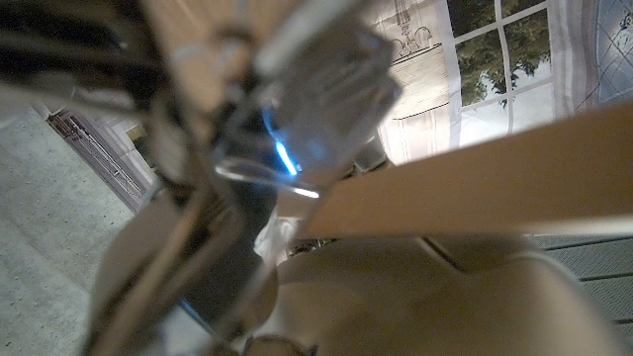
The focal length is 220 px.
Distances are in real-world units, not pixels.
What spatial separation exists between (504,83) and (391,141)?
23.2cm

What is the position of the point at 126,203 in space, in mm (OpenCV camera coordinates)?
(-684, 67, 811)

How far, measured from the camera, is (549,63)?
1.390ft

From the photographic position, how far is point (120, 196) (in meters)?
0.796

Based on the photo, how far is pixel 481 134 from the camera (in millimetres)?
487

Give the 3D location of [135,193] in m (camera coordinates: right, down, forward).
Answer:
(-0.632, 0.033, 0.792)

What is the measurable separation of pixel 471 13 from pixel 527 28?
0.109 metres

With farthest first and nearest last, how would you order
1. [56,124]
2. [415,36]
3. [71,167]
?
[71,167]
[56,124]
[415,36]

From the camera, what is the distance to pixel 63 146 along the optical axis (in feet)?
2.568

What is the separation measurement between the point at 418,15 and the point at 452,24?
2.55 inches

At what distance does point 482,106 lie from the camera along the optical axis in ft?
1.492

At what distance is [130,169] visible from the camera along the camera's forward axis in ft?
2.458

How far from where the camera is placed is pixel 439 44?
0.423m

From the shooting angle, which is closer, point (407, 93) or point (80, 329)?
point (407, 93)

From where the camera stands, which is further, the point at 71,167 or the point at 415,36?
the point at 71,167

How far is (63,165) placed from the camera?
776mm

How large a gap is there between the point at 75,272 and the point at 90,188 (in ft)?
0.904
